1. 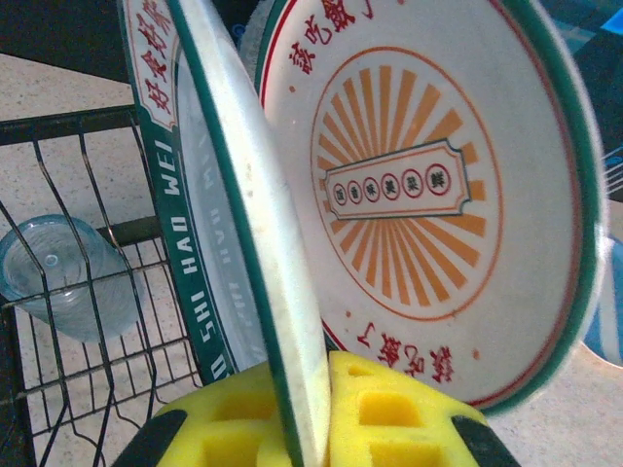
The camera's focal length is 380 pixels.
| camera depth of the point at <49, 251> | 252 mm |
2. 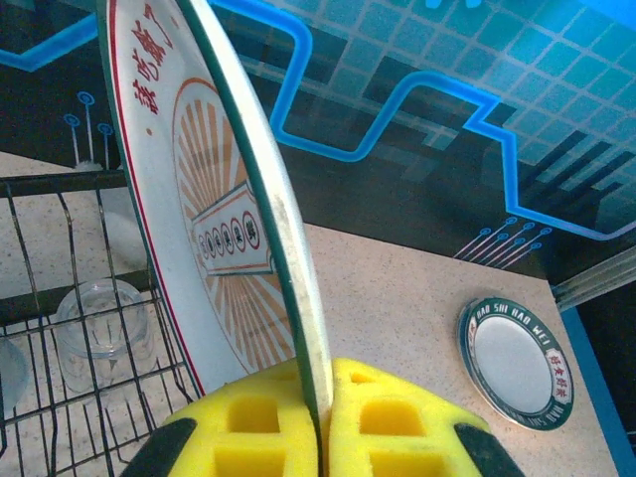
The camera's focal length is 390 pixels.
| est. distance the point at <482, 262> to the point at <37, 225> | 692 mm |
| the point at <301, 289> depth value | 67 mm |
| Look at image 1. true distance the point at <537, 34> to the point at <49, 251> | 289 mm |
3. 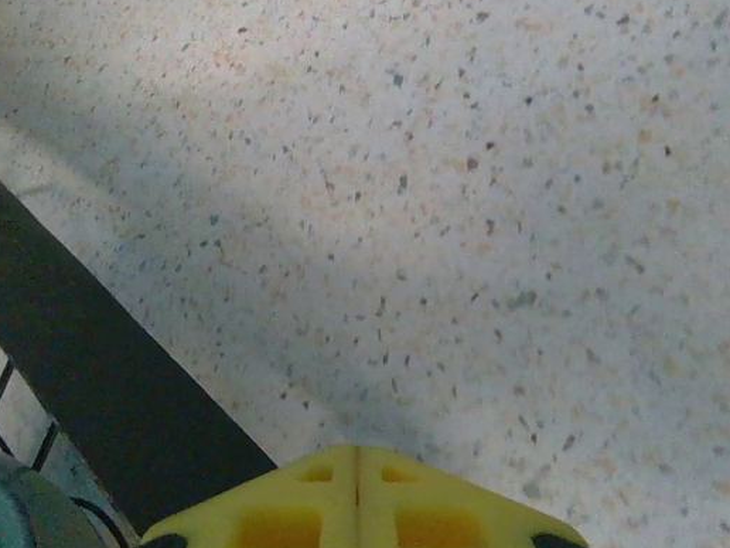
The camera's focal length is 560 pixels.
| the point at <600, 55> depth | 135 mm |
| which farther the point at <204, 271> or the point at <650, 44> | the point at <204, 271> |
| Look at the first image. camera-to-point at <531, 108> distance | 102 mm |
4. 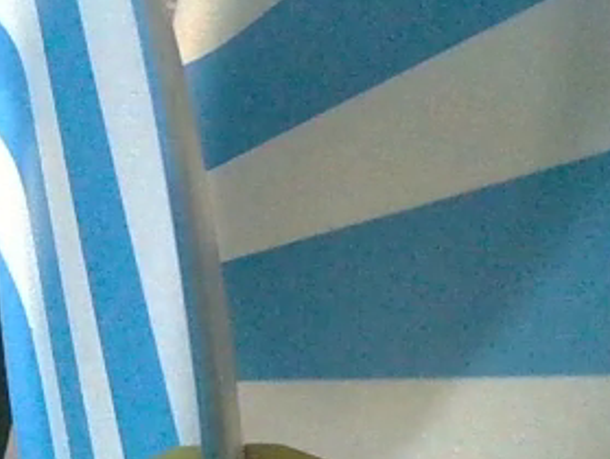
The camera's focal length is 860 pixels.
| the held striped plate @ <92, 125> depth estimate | 152 mm |
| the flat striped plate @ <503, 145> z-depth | 162 mm |
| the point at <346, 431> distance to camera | 205 mm |
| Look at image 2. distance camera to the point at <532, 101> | 433 mm |
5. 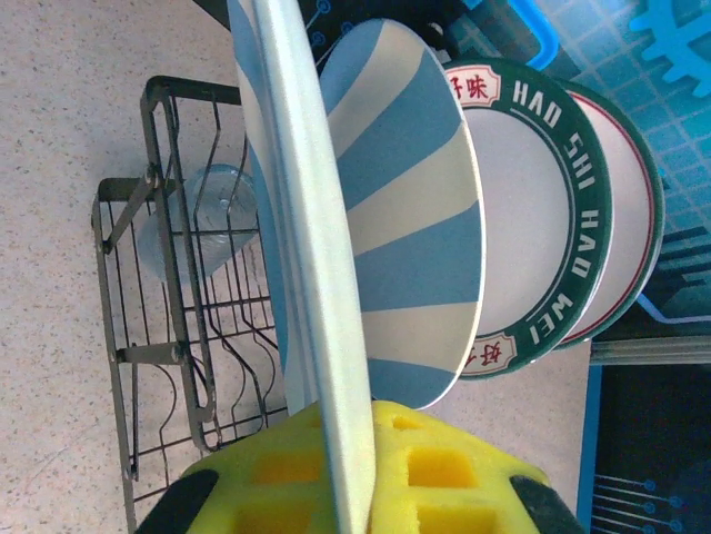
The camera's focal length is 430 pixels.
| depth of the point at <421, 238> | 182 mm |
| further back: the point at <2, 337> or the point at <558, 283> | the point at <2, 337> |
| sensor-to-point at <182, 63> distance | 513 mm |
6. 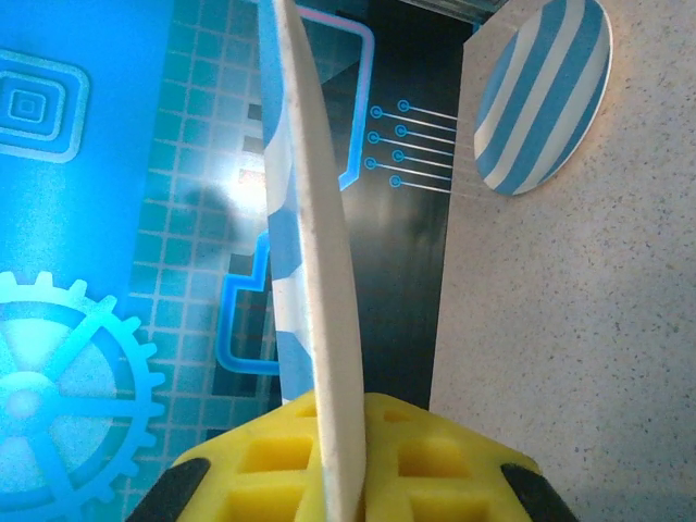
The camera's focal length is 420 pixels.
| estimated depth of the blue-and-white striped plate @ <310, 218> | 62 mm |
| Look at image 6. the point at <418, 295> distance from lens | 590 mm |
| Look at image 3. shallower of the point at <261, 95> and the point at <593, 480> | the point at <593, 480> |
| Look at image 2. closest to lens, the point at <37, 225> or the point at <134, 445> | the point at <134, 445> |
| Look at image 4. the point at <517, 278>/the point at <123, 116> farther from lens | the point at <517, 278> |
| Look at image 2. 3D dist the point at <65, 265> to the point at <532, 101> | 569 mm |
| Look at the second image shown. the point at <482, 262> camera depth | 713 mm |
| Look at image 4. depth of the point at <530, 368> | 157 mm |
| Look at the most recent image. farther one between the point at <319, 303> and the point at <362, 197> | the point at <362, 197> |
